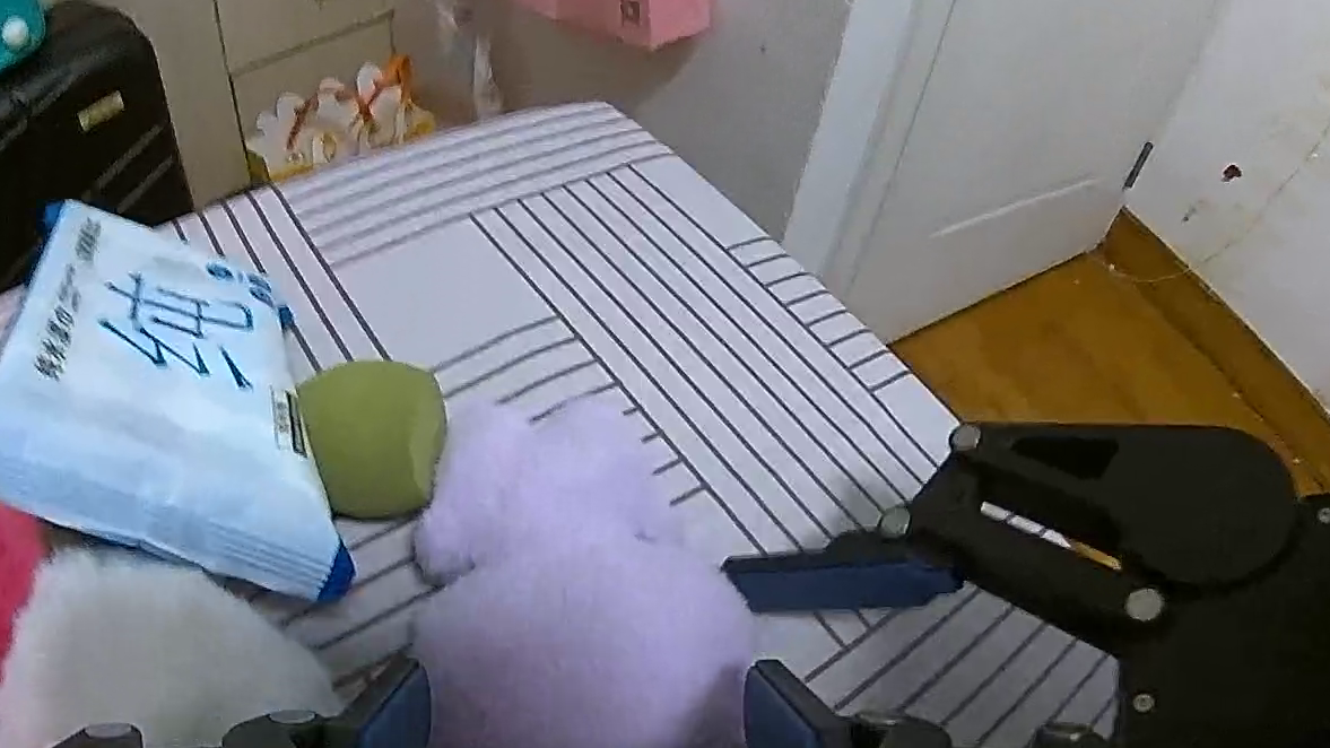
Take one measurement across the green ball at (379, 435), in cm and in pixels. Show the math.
True size: about 4.1 cm
Edge pixels: (356, 361), (405, 518)
Size in the image = sqrt((405 - 356)^2 + (518 - 361)^2) = 164 px
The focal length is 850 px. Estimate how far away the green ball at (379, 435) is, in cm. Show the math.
Distance = focal length * true size / size in the image = 850 * 4.1 / 164 = 21.2 cm
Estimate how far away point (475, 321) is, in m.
0.263
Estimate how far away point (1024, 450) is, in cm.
17.1
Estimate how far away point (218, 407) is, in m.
0.167
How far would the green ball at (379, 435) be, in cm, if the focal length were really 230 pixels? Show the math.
Distance = focal length * true size / size in the image = 230 * 4.1 / 164 = 5.7 cm
